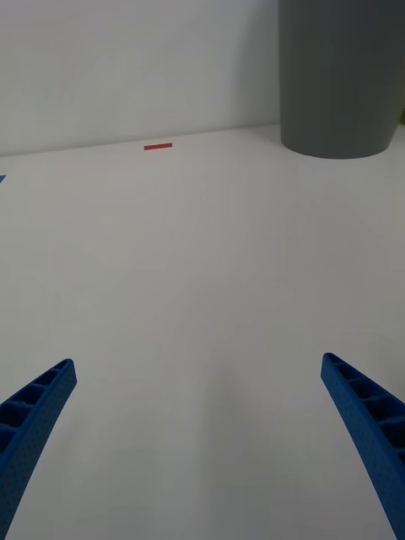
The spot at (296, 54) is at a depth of 395 millimetres.
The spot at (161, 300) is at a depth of 264 millimetres.
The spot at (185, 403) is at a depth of 195 millimetres.
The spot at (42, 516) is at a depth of 157 millimetres.
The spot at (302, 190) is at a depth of 386 millimetres.
